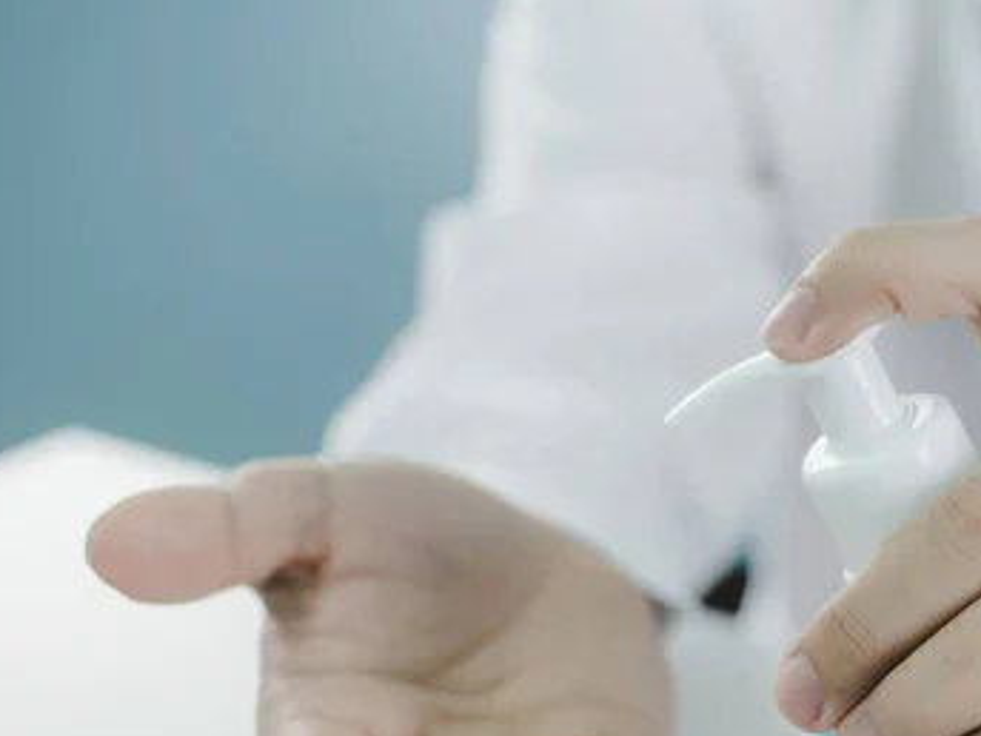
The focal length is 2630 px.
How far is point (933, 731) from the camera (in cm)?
44.8
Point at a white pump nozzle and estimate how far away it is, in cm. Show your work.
Position in the image: (859, 443)
Edges: (740, 363), (936, 494)
Size in pixels = sqrt((936 - 740)^2 + (494 - 363)^2) = 236 px
Physical size: about 4.0 cm
Distance from the camera = focal length * physical size / size in pixels = 2630 * 4.0 / 236 = 44.6 cm
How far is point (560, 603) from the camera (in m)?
0.589
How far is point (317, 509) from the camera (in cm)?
54.6
